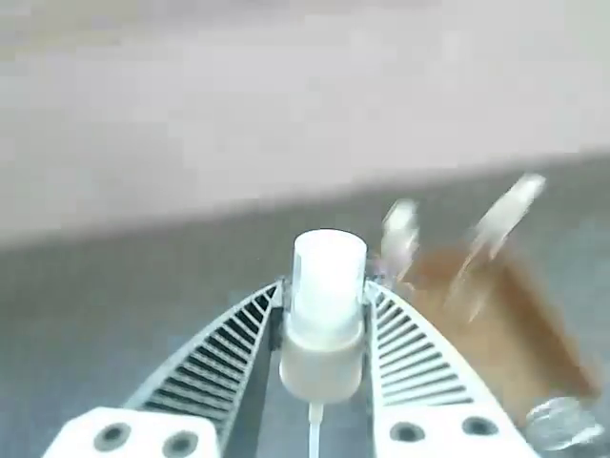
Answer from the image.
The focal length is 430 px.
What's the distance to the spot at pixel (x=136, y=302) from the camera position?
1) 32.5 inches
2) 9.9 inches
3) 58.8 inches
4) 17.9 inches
4
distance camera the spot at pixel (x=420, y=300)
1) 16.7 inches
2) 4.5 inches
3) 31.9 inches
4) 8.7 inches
1
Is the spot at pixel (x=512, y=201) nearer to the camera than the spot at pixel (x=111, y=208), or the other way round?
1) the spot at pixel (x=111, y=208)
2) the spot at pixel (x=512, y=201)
2
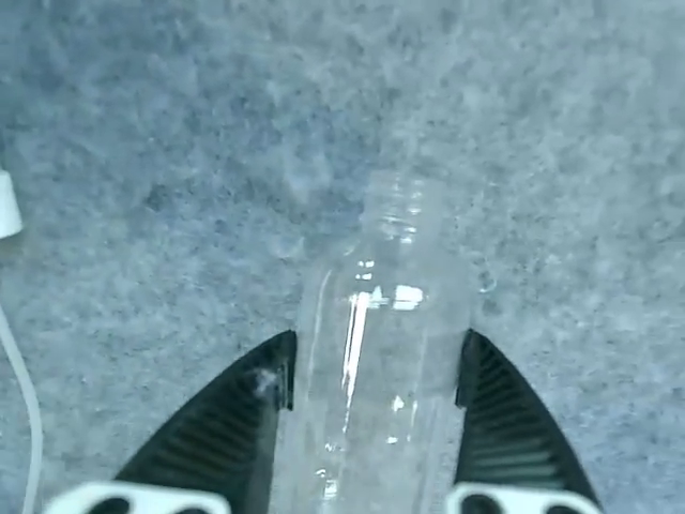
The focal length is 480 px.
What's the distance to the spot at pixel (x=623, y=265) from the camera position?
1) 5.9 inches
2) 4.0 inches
1
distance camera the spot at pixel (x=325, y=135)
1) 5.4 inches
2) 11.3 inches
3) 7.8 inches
1
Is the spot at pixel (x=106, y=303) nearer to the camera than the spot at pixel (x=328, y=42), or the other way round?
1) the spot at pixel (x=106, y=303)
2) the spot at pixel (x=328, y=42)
2
